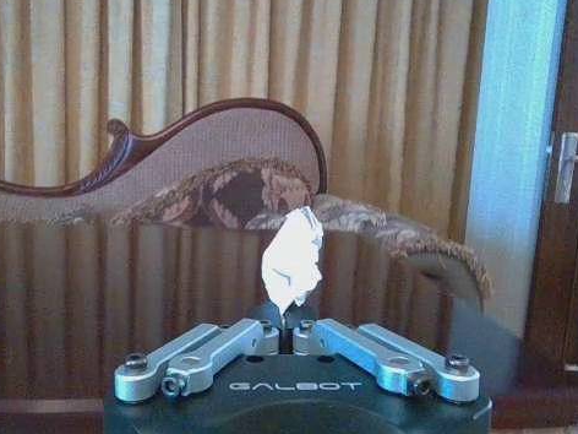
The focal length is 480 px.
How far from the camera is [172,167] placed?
1.742m

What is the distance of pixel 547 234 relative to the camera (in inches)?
67.94

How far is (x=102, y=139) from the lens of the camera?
2.215 metres

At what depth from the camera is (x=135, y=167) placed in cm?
176.4

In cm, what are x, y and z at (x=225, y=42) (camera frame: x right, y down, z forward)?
(-31.0, -85.8, 231.0)

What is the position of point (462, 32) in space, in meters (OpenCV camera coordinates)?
(0.895, -0.959, 2.515)

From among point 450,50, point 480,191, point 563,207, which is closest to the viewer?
point 563,207

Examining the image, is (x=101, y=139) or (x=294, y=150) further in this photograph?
(x=101, y=139)

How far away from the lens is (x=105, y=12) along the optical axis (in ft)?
6.985

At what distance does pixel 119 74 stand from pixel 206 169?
3.000ft

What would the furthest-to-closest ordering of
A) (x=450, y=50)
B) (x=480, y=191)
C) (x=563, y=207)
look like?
(x=450, y=50) > (x=480, y=191) > (x=563, y=207)

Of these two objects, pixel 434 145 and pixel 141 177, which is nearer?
pixel 141 177

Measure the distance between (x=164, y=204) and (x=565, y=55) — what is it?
142.2 centimetres

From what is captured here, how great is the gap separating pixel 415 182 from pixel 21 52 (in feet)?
6.743

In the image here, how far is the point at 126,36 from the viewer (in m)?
2.133

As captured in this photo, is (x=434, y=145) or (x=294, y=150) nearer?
(x=294, y=150)

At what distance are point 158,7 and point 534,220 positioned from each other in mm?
1806

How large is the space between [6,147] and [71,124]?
0.314m

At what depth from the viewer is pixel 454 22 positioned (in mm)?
2513

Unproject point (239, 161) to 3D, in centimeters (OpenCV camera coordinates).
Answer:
(-16.8, -18.8, 160.1)

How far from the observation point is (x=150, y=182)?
1731mm

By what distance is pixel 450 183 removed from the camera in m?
2.628

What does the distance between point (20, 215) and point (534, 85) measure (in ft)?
6.266
